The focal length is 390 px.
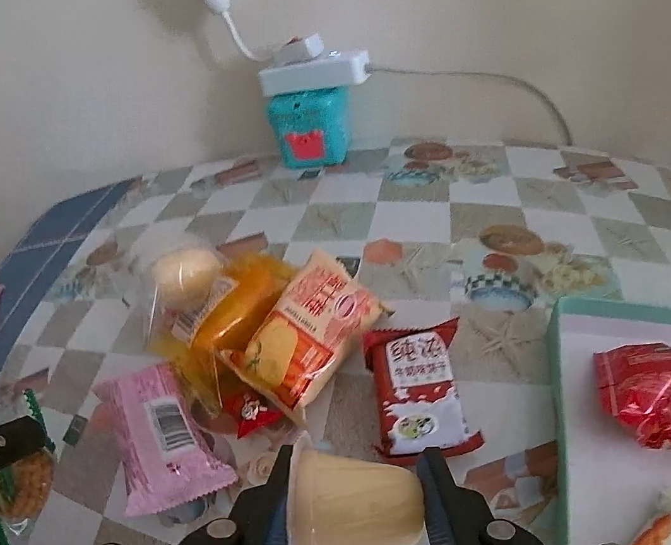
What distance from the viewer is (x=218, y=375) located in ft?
0.707

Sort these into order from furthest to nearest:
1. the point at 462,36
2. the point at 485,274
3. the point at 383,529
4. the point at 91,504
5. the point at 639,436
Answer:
the point at 462,36 > the point at 485,274 > the point at 91,504 > the point at 639,436 > the point at 383,529

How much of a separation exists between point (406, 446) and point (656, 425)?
0.134 m

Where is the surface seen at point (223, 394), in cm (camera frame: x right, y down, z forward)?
(-6.7, 7.0, 21.4)

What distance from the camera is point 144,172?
56.8 centimetres

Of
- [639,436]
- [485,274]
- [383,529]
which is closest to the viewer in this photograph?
[383,529]

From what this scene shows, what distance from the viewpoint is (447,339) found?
0.212 meters

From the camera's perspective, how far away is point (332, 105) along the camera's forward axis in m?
0.388

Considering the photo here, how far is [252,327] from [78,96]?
555 millimetres

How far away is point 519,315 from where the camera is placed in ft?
0.778

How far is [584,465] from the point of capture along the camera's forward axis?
0.501 feet

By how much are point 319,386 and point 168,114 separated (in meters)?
0.478

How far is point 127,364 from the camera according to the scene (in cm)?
27.0

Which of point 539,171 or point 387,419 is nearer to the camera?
point 387,419

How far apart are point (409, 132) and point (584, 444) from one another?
0.403 metres

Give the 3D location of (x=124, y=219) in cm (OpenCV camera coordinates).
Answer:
(-28.1, -8.4, 46.4)

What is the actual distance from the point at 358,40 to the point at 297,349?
0.368 meters

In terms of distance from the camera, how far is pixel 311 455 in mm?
99

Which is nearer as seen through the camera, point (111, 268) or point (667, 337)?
point (667, 337)

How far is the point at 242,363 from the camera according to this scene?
0.676 ft

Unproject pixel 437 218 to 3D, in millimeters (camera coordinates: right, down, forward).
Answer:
(87, -49, 328)

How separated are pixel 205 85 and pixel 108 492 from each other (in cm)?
47.8

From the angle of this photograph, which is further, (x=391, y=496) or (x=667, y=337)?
(x=667, y=337)
